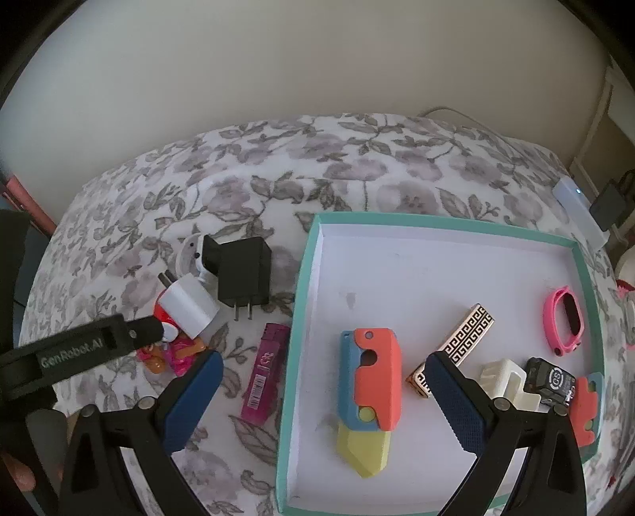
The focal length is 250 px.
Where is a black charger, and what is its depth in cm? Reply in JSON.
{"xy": [244, 273], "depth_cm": 19.0}
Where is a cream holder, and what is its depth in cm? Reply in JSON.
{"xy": [505, 381], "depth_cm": 11.9}
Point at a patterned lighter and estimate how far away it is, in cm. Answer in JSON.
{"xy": [455, 347], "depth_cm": 15.0}
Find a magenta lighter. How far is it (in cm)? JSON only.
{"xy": [264, 372], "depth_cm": 17.1}
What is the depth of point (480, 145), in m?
0.270
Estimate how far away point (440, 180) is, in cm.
24.2
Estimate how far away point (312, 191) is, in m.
0.246
